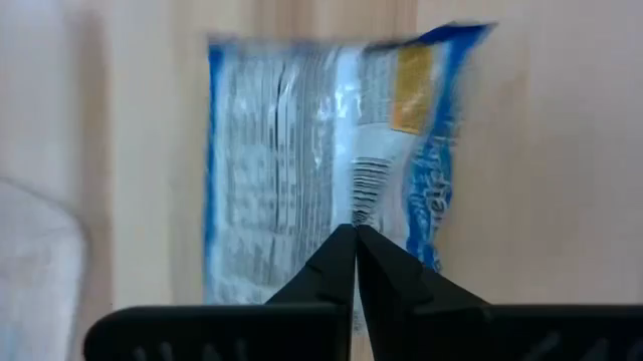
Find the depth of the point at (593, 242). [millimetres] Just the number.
138
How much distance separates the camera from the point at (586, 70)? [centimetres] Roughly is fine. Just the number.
14
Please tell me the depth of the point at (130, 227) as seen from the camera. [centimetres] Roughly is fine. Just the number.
22
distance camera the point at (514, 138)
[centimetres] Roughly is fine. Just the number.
15
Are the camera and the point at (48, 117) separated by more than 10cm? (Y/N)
Y.
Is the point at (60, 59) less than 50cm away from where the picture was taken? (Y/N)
Y.
